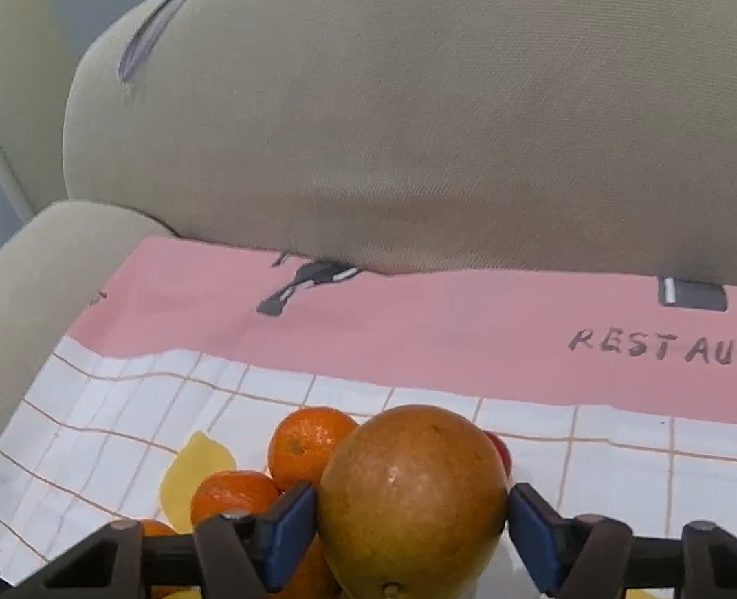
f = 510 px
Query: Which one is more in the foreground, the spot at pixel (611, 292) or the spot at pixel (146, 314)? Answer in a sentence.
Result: Comparing how far the spot at pixel (611, 292) and the spot at pixel (146, 314) are from the camera, the nearer is the spot at pixel (611, 292).
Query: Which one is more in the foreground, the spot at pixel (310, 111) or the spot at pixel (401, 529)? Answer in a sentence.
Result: Comparing how far the spot at pixel (310, 111) and the spot at pixel (401, 529) are from the camera, the nearer is the spot at pixel (401, 529).
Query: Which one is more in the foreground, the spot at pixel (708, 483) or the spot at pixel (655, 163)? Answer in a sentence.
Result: Comparing how far the spot at pixel (708, 483) and the spot at pixel (655, 163) are from the camera, the nearer is the spot at pixel (708, 483).
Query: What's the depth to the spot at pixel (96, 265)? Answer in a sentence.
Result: The camera is separated from the spot at pixel (96, 265) by 46.3 cm.
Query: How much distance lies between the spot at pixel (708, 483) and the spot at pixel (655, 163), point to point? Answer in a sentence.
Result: distance from the spot at pixel (708, 483) to the spot at pixel (655, 163) is roughly 19.2 cm
